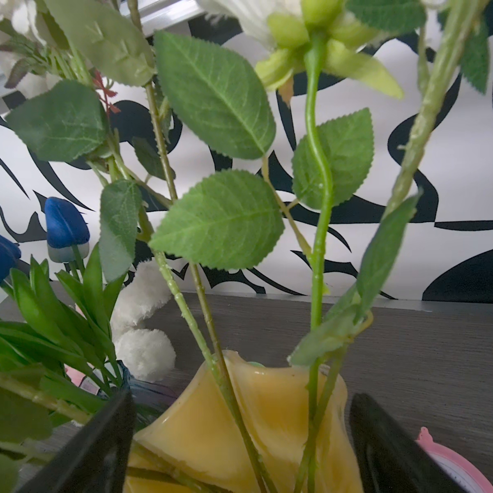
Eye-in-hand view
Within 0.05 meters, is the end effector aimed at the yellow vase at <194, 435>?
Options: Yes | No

No

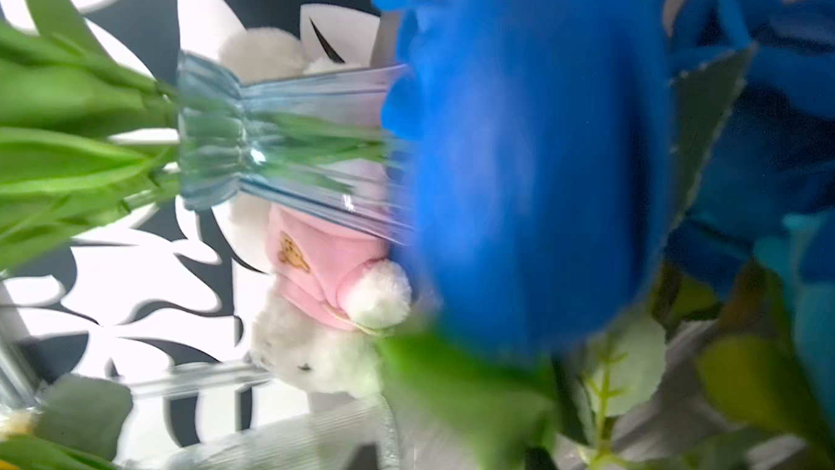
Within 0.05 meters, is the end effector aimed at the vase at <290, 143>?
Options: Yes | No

No

